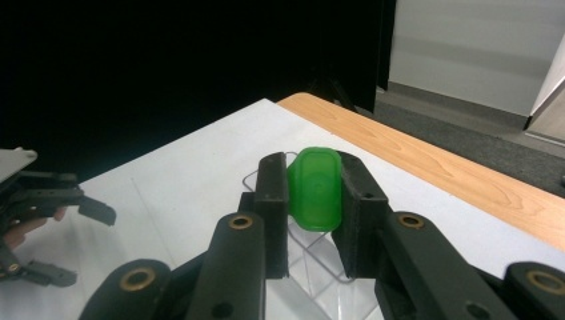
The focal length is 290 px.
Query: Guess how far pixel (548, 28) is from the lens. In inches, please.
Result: 46.3 in.
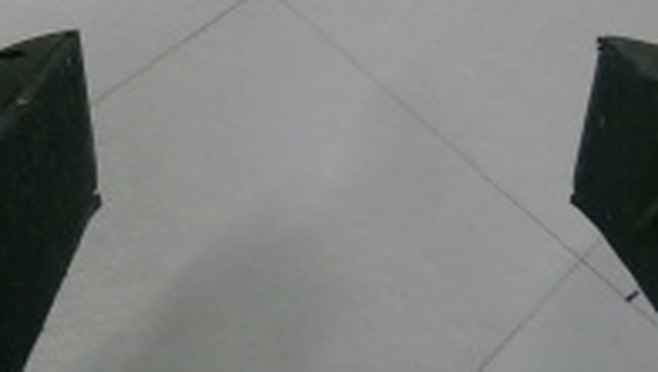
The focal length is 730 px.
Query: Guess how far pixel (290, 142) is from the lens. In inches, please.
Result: 6.0 in.
